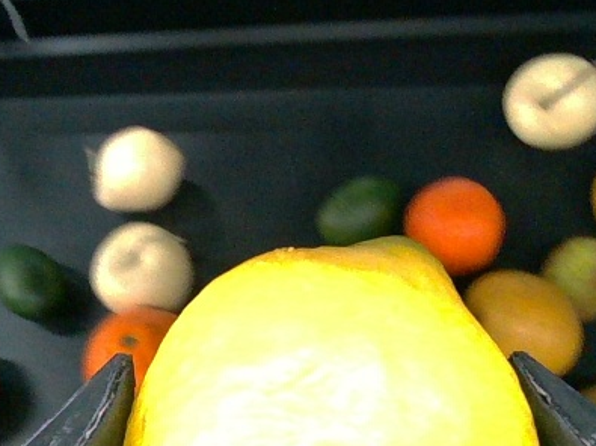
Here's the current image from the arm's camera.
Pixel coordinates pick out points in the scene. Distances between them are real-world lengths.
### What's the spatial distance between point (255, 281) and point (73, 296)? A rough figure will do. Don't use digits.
Five hundred nineteen millimetres

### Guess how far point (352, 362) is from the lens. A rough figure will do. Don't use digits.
Seventy-six millimetres

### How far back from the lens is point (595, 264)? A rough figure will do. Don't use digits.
Four hundred seventy-three millimetres

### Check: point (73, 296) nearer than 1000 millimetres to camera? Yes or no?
Yes

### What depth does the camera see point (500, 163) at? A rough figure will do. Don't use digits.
Five hundred eighty-three millimetres

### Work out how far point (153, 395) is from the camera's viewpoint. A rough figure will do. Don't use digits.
Eighty-two millimetres

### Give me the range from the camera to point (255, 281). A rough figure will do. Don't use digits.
Eighty-nine millimetres

